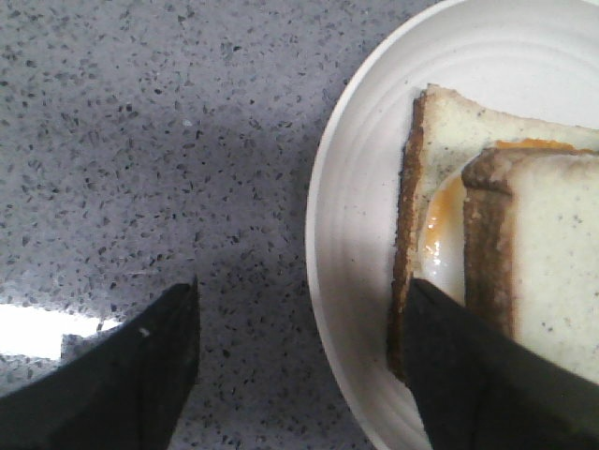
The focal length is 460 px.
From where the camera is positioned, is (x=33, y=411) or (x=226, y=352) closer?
(x=33, y=411)

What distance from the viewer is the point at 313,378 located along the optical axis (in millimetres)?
168

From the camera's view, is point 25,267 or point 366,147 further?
point 366,147

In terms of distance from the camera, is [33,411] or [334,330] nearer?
[33,411]

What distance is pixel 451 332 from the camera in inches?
3.48

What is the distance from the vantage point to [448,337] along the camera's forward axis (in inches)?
3.51

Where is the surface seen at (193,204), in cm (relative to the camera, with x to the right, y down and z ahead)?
(-3.9, 0.0, 16.7)

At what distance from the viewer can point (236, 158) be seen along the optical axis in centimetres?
17.2

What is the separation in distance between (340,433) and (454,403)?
0.307 feet

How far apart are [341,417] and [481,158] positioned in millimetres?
104

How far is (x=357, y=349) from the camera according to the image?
6.39 inches

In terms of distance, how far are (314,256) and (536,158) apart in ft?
0.230

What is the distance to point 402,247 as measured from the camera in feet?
0.555

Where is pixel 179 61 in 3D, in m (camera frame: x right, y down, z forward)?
(-0.045, -0.053, 0.172)

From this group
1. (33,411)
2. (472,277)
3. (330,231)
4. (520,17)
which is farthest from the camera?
(520,17)

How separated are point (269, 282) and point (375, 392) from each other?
53 millimetres

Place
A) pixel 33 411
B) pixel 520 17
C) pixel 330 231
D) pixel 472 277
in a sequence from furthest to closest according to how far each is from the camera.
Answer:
pixel 520 17 > pixel 330 231 > pixel 472 277 > pixel 33 411

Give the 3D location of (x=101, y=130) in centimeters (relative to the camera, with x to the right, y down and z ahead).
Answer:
(-7.0, -2.6, 16.3)

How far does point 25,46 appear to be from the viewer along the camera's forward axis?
0.161 m

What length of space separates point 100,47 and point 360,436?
0.558 feet

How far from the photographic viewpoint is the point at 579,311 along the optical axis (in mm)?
137

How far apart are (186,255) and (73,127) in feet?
0.194

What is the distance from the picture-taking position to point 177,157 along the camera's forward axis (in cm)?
16.7
